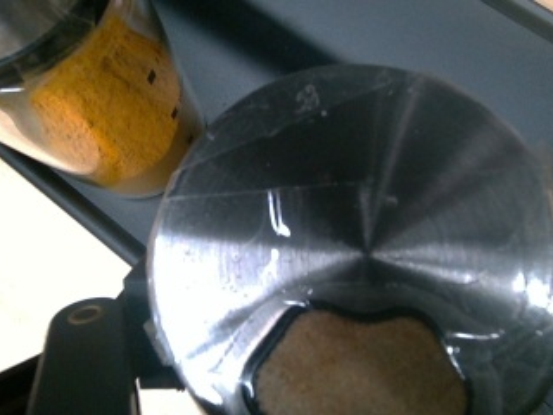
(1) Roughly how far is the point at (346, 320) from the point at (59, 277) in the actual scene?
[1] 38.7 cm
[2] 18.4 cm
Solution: 2
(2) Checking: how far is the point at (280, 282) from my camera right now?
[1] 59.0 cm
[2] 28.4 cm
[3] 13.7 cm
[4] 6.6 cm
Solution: 4
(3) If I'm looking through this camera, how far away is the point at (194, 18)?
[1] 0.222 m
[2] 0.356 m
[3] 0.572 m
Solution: 1
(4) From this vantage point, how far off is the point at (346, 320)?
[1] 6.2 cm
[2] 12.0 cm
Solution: 1
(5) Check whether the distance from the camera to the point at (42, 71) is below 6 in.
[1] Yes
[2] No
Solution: 1
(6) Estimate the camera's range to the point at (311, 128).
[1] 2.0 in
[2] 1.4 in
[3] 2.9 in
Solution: 3
